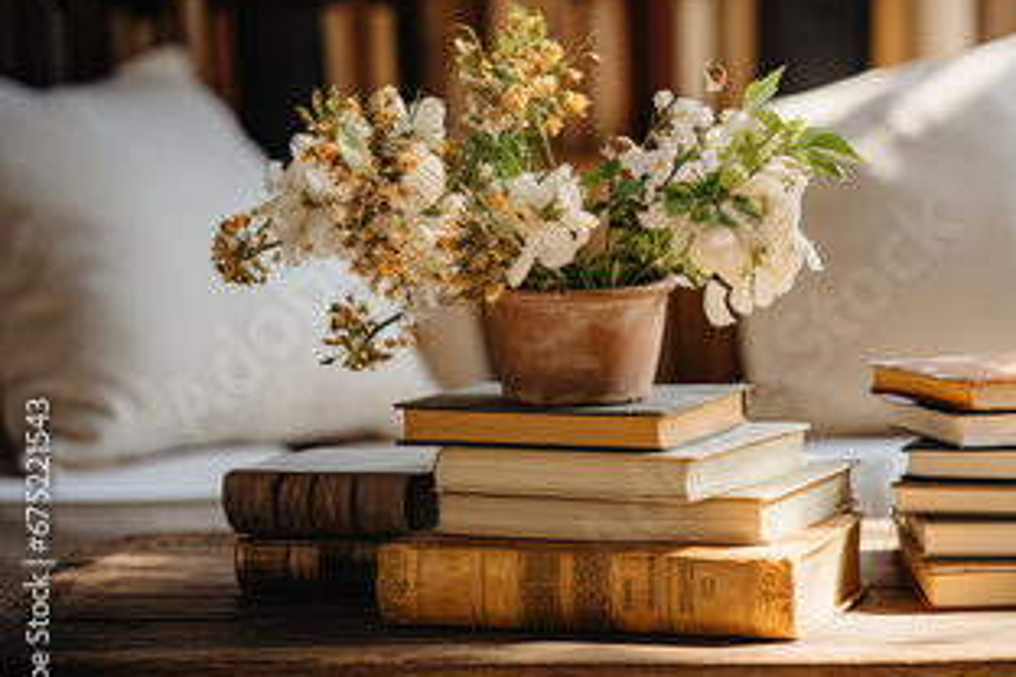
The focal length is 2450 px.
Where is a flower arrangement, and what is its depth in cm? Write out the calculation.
Location: (529, 196)
Endpoints: (223, 222), (854, 157)
Size in the image = √((854 − 223)² + (222 − 157)²) = 634 px
Physical size ≈ 35.1 cm
Distance = focal length × physical size ÷ size in the image = 2450 × 35.1 ÷ 634 = 135.6 cm
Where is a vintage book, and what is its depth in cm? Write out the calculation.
Location: (626, 584)
Endpoints: (379, 587), (861, 580)
Size in the image = √((861 − 379)² + (587 − 580)²) = 482 px
Physical size ≈ 26.6 cm
Distance = focal length × physical size ÷ size in the image = 2450 × 26.6 ÷ 482 = 135.2 cm
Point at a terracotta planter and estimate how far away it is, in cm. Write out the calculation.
Location: (578, 343)
Endpoints: (493, 349), (659, 336)
Size in the image = √((659 − 493)² + (349 − 336)²) = 167 px
Physical size ≈ 9.4 cm
Distance = focal length × physical size ÷ size in the image = 2450 × 9.4 ÷ 167 = 137.9 cm
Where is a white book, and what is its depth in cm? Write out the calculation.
Location: (659, 515)
Endpoints: (437, 525), (851, 502)
Size in the image = √((851 − 437)² + (525 − 502)²) = 415 px
Physical size ≈ 23.1 cm
Distance = focal length × physical size ÷ size in the image = 2450 × 23.1 ÷ 415 = 136.4 cm
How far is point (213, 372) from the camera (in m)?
1.902
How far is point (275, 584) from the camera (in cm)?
143.9
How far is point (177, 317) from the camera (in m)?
1.894
